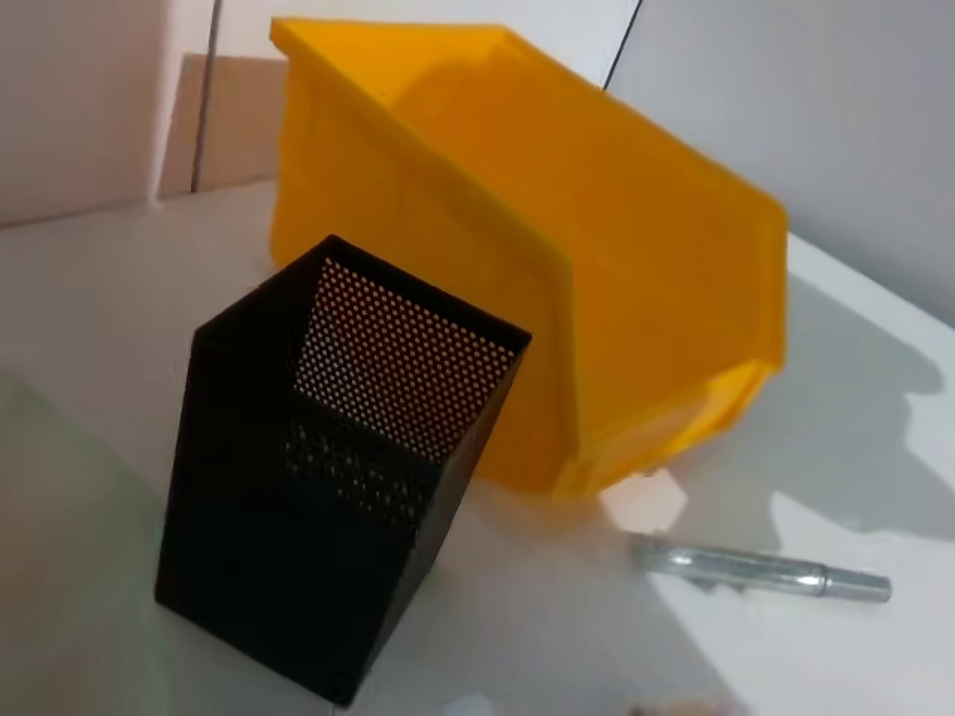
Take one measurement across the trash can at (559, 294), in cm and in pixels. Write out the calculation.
True size ~ 23.8 cm
Opposite edges: (282, 116), (742, 412)
Apparent size = sqrt((742 - 282)**2 + (412 - 116)**2) = 547 px
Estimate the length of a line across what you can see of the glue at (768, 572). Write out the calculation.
True size ~ 10.9 cm
Opposite edges: (633, 552), (891, 591)
Apparent size = sqrt((891 - 633)**2 + (591 - 552)**2) = 261 px
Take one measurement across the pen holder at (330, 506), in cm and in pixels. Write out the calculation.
True size ~ 12.6 cm
Opposite edges: (219, 637), (402, 271)
Apparent size = sqrt((402 - 219)**2 + (637 - 271)**2) = 409 px
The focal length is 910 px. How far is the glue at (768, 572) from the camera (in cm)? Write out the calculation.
Distance = focal length * true size / apparent size = 910 * 10.9 / 261 = 38.0 cm
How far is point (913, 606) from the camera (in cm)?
38.6
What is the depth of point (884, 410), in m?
0.506
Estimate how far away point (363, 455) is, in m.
0.222
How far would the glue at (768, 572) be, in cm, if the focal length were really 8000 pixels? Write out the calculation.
Distance = focal length * true size / apparent size = 8000 * 10.9 / 261 = 334.1 cm
